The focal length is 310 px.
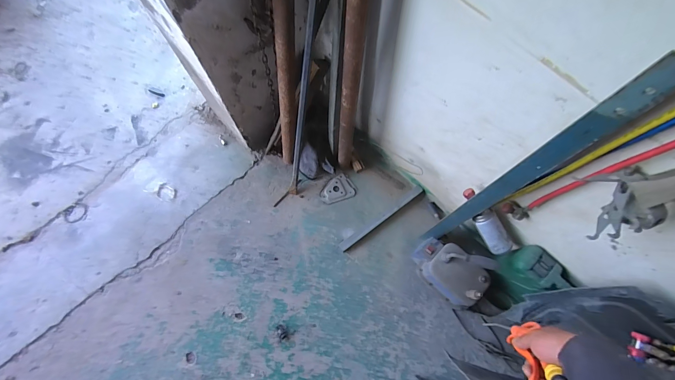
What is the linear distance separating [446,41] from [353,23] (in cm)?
20.0

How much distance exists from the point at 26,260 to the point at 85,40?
1.045m

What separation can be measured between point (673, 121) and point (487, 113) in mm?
316

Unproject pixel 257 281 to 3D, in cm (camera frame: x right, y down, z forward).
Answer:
(-27.9, 32.1, 109.6)

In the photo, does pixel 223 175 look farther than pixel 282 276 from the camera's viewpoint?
Yes

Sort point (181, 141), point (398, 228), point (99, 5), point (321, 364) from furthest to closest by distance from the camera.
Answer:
point (99, 5) > point (181, 141) > point (398, 228) > point (321, 364)

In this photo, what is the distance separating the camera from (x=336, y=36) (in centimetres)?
76.2

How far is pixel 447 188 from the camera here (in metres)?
1.068

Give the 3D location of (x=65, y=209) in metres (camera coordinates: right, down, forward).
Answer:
(-1.023, 0.072, 1.180)

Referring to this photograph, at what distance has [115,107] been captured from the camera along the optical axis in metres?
1.349

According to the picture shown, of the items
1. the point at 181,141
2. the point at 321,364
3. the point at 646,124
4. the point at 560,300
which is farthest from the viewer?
the point at 181,141

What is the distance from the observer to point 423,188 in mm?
1170

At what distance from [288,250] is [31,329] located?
884 millimetres

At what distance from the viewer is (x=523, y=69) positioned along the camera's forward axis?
0.572 meters

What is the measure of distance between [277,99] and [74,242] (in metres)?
0.917

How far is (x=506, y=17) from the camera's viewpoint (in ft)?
1.740

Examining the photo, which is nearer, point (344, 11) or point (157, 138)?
point (344, 11)

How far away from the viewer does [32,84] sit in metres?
1.400

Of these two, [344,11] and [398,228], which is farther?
[398,228]

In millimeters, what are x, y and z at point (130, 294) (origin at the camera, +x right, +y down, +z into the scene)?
(-710, 356, 1073)

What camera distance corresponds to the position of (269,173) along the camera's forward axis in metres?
1.222

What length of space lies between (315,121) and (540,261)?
2.722 ft

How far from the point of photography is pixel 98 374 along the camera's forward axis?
99.6 centimetres
